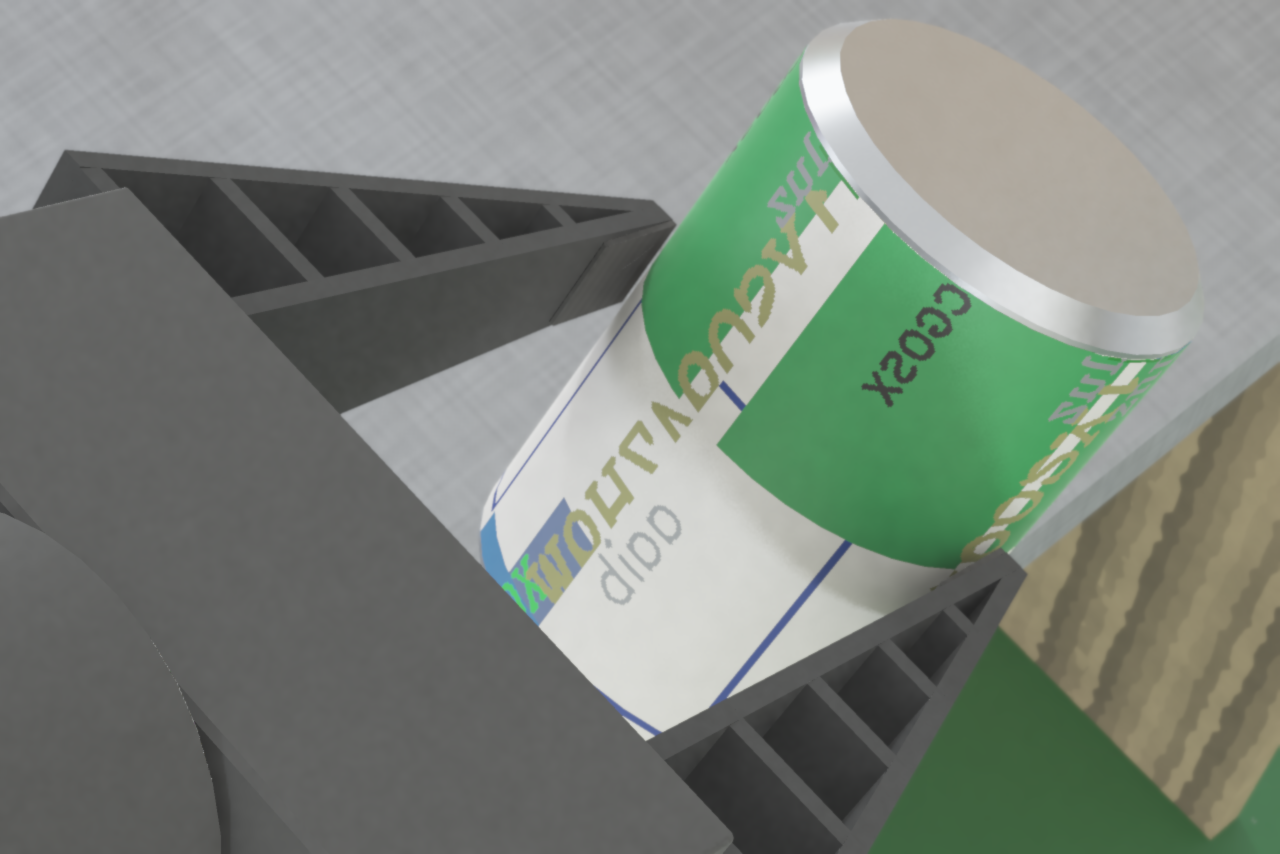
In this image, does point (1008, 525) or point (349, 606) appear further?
point (1008, 525)

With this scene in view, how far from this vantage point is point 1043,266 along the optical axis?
1.408 feet

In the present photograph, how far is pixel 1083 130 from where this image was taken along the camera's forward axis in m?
0.47

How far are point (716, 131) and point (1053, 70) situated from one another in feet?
0.35

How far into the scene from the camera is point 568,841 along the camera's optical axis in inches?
12.94

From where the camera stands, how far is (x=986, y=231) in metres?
0.43

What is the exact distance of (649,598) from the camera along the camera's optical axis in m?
0.46

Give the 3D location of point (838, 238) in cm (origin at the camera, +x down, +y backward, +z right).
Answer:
(-2.7, -42.9, 2.9)

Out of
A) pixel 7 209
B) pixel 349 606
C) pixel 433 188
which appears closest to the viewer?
pixel 349 606

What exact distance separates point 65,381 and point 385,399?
0.51 metres

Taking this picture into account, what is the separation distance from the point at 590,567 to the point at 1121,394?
0.289ft

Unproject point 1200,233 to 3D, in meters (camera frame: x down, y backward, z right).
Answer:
(-0.058, -0.880, 0.167)

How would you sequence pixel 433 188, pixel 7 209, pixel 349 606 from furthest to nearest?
pixel 7 209 > pixel 433 188 > pixel 349 606

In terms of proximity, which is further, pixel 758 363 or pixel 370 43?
pixel 370 43

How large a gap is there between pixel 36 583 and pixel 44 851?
0.03m

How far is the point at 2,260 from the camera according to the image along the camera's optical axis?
13.77 inches

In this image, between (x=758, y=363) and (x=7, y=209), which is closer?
(x=758, y=363)

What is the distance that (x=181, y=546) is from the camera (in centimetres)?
33.0

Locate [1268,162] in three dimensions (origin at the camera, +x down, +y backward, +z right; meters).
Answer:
(-0.080, -0.893, 0.190)

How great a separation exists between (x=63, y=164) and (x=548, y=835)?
12.0cm

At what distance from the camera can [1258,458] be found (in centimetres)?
124.3

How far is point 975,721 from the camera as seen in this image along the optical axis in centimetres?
153.6
